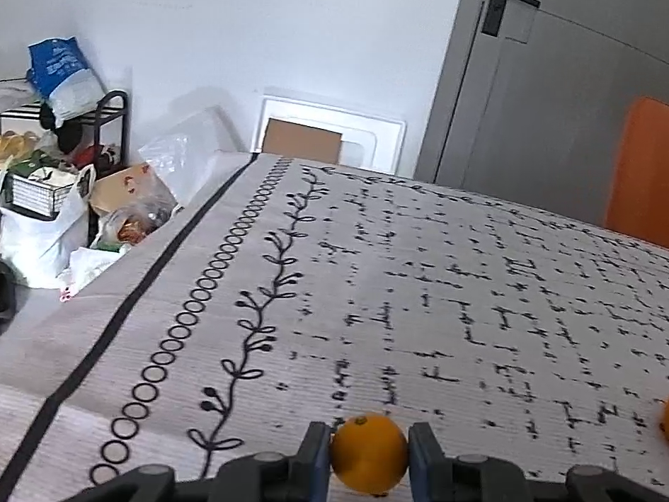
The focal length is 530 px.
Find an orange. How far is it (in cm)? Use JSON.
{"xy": [367, 449], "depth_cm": 13.1}
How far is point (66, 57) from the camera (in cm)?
134.4
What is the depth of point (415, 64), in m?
1.51
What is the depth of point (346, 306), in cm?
27.7
